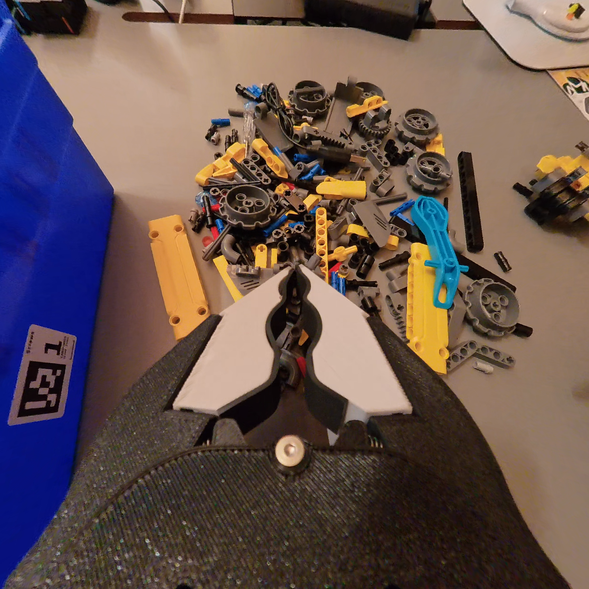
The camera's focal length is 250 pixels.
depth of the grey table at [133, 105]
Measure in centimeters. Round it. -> 22
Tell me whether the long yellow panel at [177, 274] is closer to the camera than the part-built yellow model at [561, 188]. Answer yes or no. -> Yes.
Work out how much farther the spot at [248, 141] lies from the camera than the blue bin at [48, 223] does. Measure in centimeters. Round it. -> 9
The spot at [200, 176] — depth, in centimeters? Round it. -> 19
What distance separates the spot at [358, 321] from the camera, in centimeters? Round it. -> 9
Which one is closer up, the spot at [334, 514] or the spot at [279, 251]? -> spot at [334, 514]
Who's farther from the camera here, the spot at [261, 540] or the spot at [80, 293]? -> spot at [80, 293]
